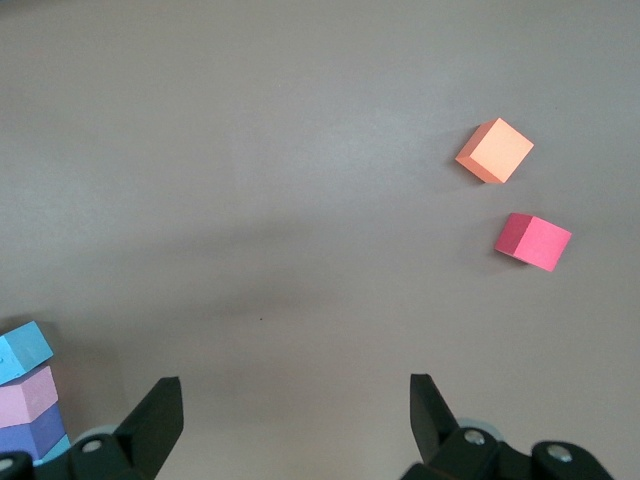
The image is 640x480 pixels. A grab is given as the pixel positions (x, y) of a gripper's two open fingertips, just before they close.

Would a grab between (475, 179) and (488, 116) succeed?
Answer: Yes

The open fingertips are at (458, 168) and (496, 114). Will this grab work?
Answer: Yes

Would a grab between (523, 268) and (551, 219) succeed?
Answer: Yes

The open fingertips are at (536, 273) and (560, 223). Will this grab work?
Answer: Yes

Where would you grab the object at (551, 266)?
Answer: [[502, 257], [555, 222]]

